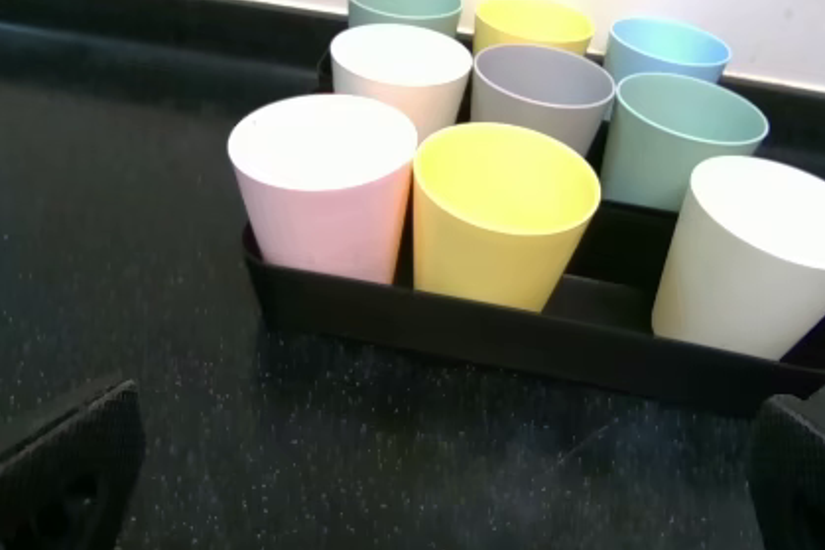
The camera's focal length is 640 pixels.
In reality, the yellow cup seen at (507,188) is 0.067m wide.
From the lens, the black tray seen at (589,343) is about 0.264m away.
